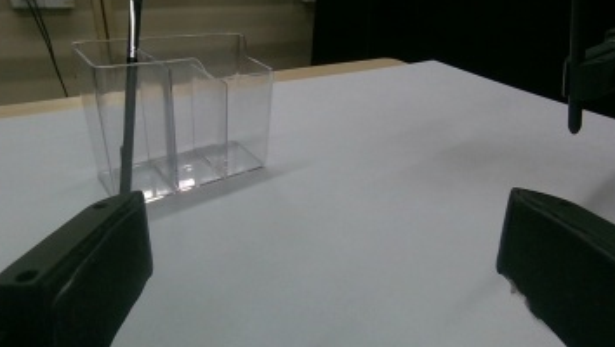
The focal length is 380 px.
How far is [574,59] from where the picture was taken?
23.4cm

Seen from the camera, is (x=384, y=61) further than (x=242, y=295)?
Yes

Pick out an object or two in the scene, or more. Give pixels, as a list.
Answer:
- clear box (179,110)

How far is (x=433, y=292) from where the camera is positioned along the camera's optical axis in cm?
22.8

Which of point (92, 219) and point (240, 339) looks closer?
point (92, 219)

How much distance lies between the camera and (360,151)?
0.373 metres

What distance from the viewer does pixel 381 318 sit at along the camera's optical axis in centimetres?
20.6

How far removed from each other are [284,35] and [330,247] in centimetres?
176.0

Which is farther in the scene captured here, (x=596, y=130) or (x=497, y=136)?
(x=596, y=130)

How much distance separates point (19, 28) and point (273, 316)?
1.388m

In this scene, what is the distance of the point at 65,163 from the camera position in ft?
0.956

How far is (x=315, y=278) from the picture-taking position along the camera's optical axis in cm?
22.5

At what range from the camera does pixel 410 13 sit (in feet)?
4.486

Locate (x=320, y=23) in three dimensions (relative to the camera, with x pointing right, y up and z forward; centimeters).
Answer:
(4.8, 58.0, 146.4)

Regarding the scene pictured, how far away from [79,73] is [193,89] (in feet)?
0.249

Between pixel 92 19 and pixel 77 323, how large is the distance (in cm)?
149.8

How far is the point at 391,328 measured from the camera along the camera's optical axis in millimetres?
202

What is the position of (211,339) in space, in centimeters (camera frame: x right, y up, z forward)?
(-4.8, -8.2, 18.1)
